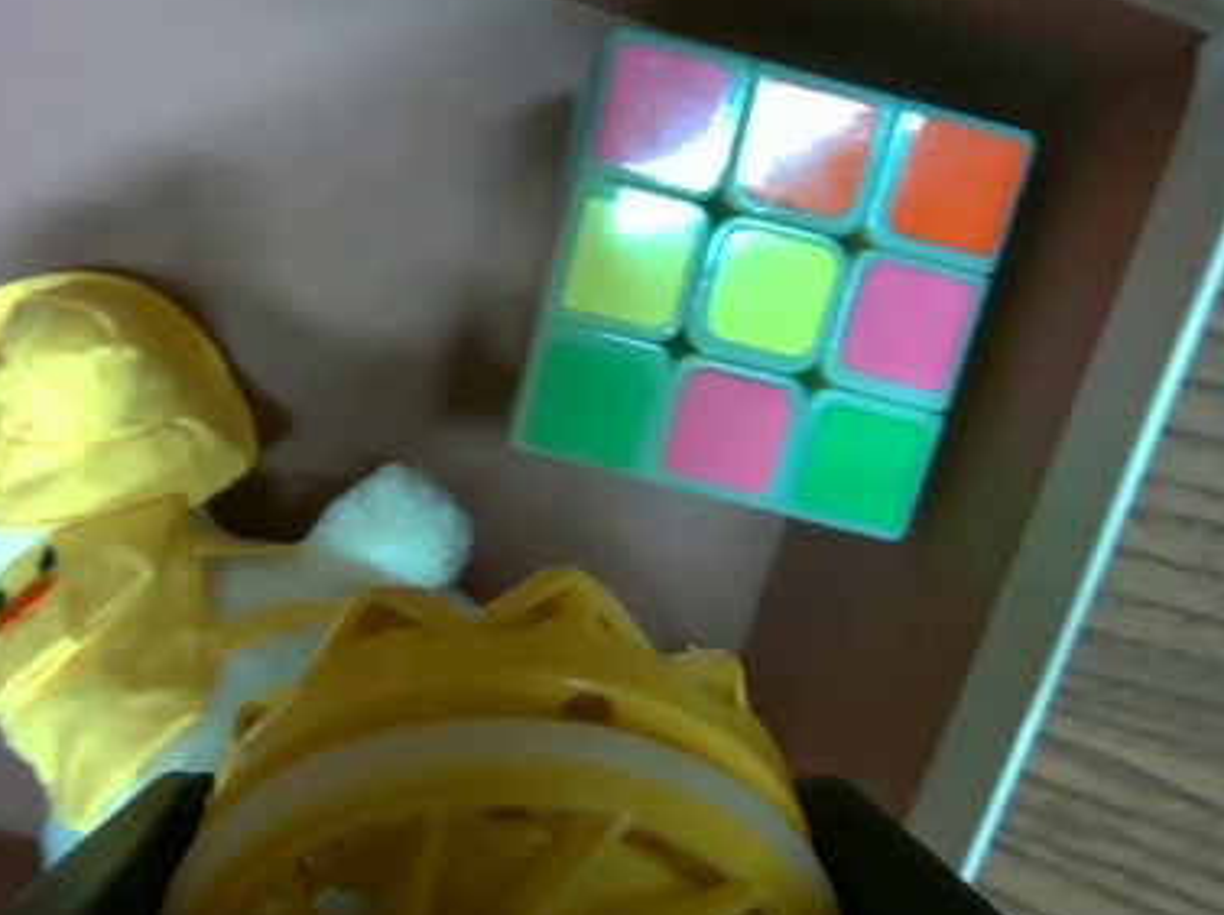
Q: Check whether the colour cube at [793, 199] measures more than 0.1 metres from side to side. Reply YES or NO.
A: NO.
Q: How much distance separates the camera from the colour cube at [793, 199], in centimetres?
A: 13.7
